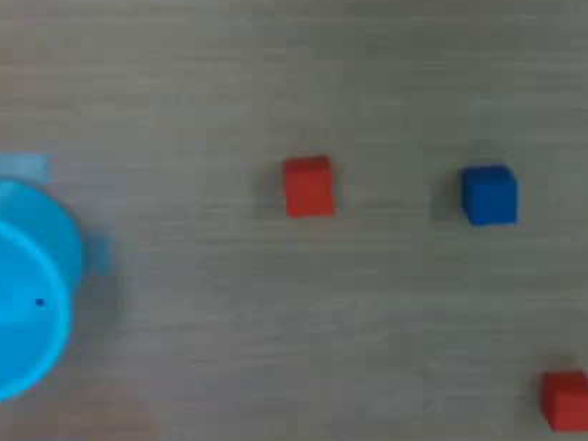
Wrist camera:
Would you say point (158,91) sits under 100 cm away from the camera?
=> Yes
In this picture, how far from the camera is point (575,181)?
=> 48.2 cm
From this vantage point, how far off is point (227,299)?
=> 50.0 cm
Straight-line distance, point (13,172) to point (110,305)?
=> 9.0 cm
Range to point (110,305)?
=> 49.9 cm
